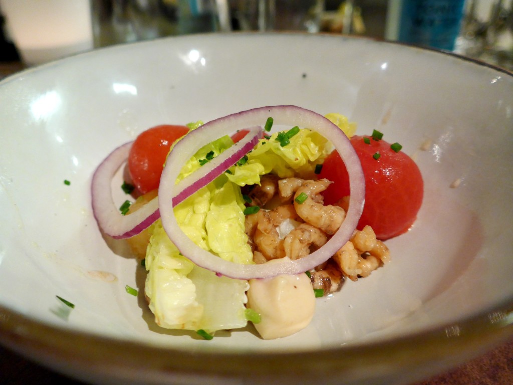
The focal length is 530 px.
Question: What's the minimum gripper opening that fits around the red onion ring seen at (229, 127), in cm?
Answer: 5.2 centimetres.

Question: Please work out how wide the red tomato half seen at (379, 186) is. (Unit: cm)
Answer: 3.0 centimetres.

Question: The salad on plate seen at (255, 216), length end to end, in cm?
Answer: 8.4 centimetres.

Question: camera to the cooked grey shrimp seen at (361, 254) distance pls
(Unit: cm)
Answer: 15.0 centimetres.

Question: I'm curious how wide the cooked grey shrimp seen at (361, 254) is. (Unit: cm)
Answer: 1.3 centimetres.

